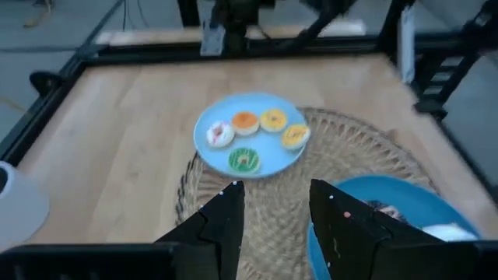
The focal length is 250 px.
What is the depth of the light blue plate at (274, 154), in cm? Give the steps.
Physical size ≈ 18.5 cm
Opposite edges: (193, 135), (310, 135)
Size in the image = 310 − 193 = 117 px
Distance from the camera = focal length × physical size / size in the image = 250 × 18.5 / 117 = 39.5 cm
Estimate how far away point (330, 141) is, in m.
0.421
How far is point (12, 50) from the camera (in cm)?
236.0
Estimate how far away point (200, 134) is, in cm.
41.7
